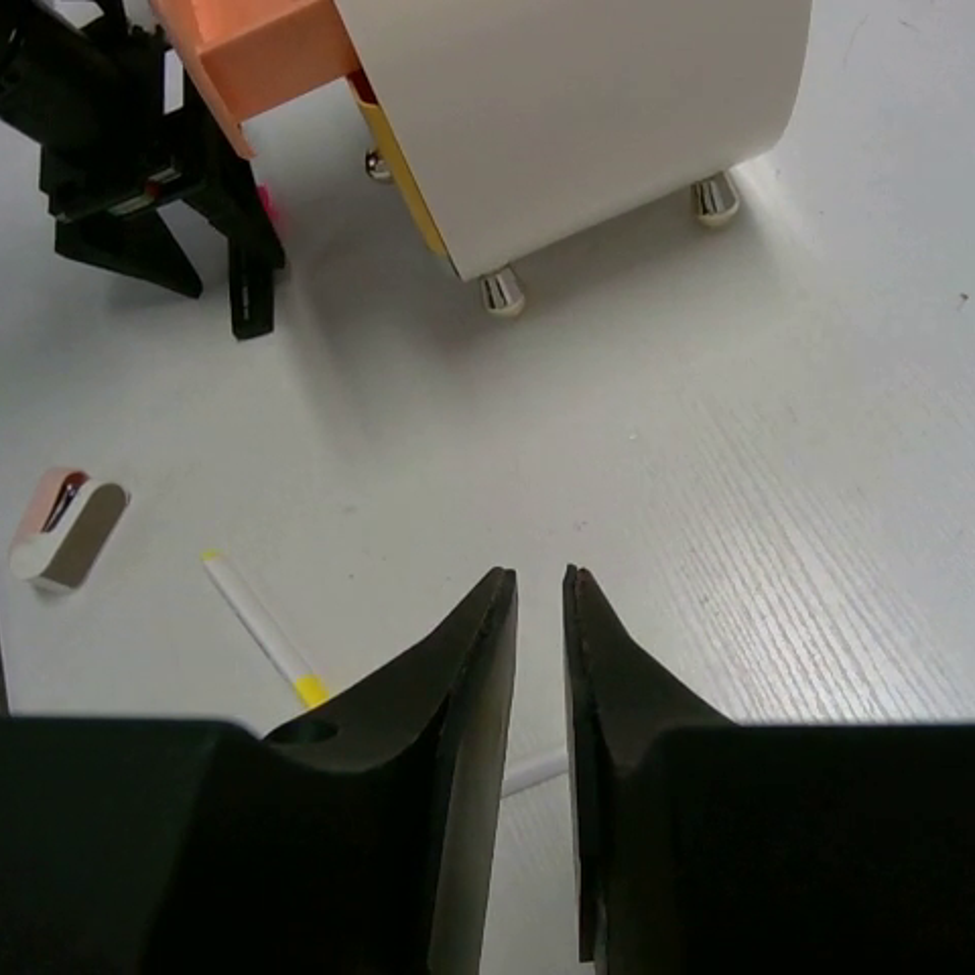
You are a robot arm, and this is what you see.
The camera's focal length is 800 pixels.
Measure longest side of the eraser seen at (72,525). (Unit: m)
Around 0.062 metres.
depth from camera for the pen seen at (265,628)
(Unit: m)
Around 0.396 metres.
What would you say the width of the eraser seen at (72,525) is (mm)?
Around 42 millimetres.
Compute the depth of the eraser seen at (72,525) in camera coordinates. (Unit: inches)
Around 16.3 inches.
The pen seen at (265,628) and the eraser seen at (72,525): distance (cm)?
Around 12.1 centimetres.
